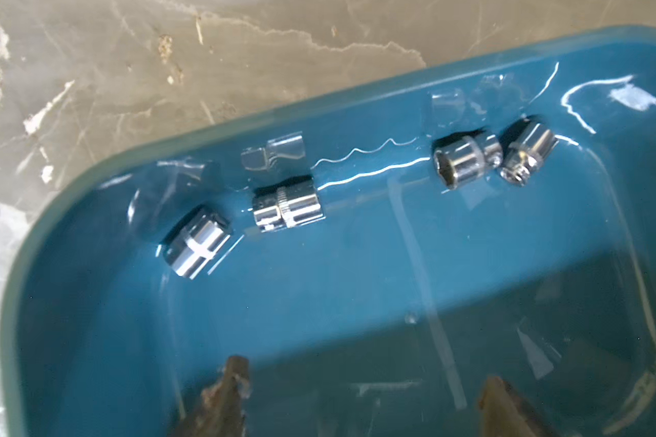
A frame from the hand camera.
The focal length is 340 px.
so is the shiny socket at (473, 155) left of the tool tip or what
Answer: No
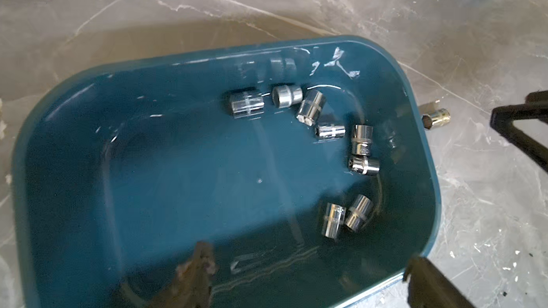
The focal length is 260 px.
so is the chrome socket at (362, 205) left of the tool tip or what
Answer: No
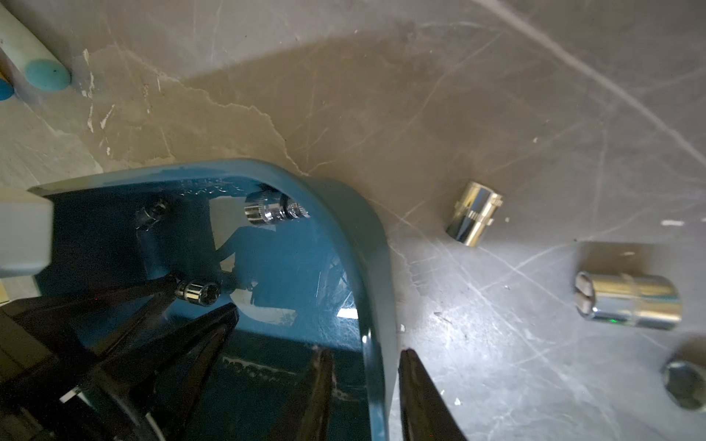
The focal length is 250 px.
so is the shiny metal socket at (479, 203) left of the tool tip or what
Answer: No
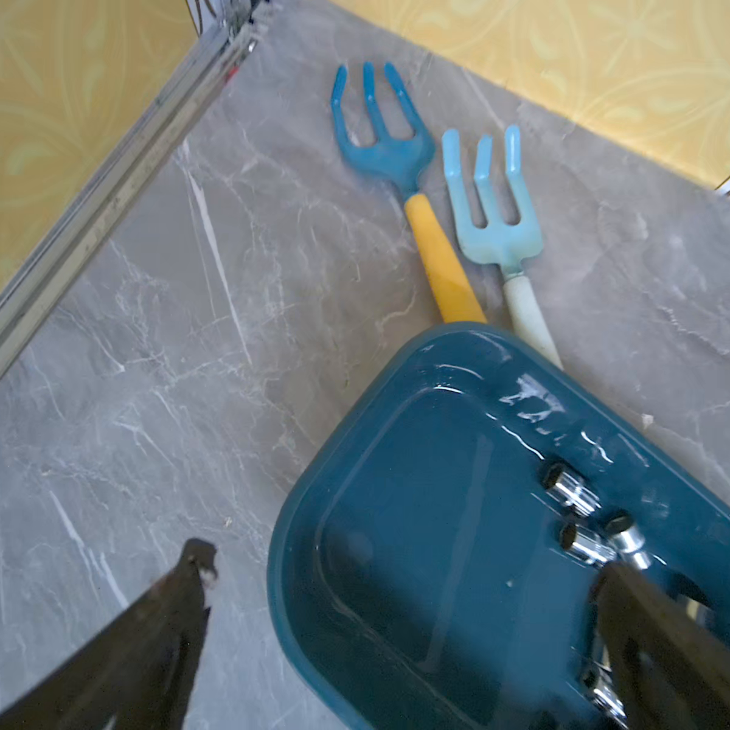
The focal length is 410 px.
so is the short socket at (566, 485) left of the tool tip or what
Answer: No
